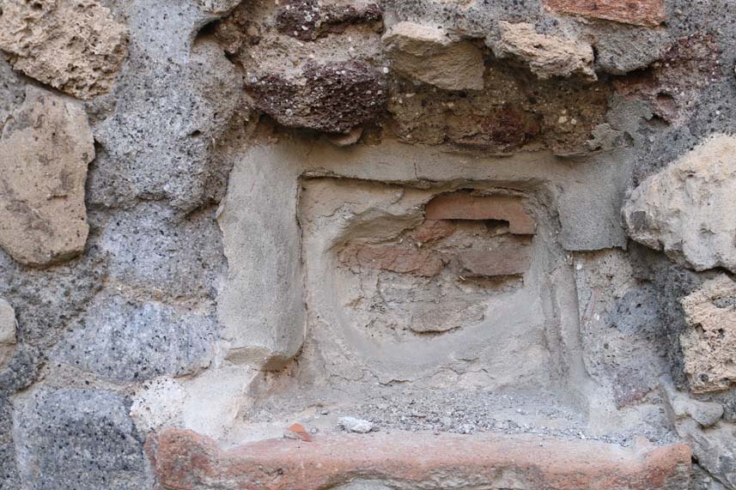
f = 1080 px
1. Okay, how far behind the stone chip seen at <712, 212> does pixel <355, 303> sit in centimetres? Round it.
About 20 centimetres
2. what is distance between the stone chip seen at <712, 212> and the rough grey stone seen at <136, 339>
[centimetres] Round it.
About 52 centimetres
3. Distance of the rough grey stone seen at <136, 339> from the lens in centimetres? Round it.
About 98 centimetres
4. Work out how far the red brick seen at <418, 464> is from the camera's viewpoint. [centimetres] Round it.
About 96 centimetres
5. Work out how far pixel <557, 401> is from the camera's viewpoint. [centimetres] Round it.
About 106 centimetres
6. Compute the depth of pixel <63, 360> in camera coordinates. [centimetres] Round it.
About 98 centimetres
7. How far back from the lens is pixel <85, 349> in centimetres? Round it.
About 98 centimetres
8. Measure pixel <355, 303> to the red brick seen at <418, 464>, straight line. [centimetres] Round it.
About 23 centimetres
